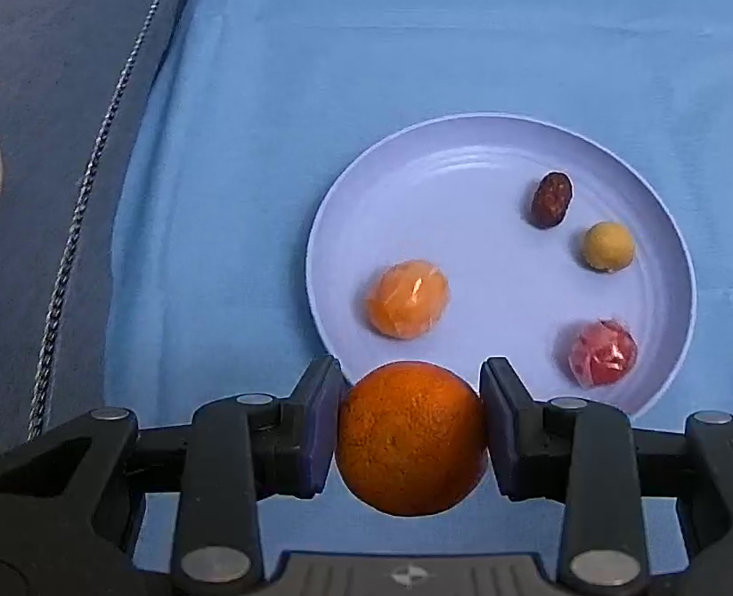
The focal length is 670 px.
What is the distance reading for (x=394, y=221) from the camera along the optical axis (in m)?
0.351

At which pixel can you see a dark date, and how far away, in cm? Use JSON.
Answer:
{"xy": [552, 200], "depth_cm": 34.1}

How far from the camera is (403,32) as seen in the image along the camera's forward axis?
0.434 metres

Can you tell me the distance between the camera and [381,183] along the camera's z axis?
0.356m

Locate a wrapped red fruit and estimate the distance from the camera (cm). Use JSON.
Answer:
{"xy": [604, 354], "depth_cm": 29.2}

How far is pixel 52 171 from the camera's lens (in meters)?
0.289

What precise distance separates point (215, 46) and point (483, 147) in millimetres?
199

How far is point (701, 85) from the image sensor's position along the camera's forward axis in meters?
0.408

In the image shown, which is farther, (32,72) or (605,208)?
(605,208)

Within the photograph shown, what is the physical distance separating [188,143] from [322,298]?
5.50 inches

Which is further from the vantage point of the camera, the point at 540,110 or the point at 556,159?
the point at 540,110

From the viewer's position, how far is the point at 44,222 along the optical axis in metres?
0.280

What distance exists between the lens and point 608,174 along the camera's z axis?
34.9 cm

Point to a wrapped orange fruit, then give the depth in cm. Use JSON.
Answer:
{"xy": [408, 298], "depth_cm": 30.6}

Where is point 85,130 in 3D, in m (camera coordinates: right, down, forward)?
(-0.151, -0.084, 0.321)

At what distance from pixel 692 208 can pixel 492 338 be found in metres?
0.156

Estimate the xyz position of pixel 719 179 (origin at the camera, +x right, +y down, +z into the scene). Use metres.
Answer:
(0.222, -0.070, 0.370)

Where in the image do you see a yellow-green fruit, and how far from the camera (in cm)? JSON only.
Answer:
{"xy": [608, 248], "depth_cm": 32.7}

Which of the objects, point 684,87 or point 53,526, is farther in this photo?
point 684,87

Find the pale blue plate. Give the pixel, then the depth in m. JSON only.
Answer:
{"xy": [435, 160], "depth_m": 0.365}

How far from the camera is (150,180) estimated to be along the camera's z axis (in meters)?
0.367

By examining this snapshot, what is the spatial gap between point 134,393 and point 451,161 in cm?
21.1
